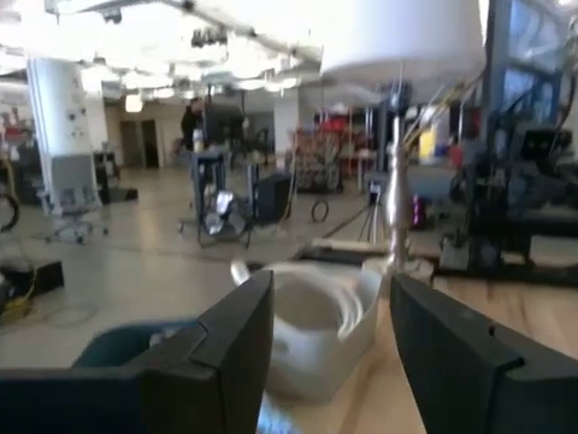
lens-to-point (272, 86) distance ... 497.5 cm
point (235, 412) or point (341, 377) nearer camera ... point (235, 412)
camera-to-point (417, 334) distance ... 8.6 cm
point (258, 230) / point (201, 334) distance ... 385.6 cm
distance from camera to point (258, 230) ... 391.4 cm
point (201, 334) depth estimate ... 7.0 cm
camera range to point (78, 269) ... 334.7 cm
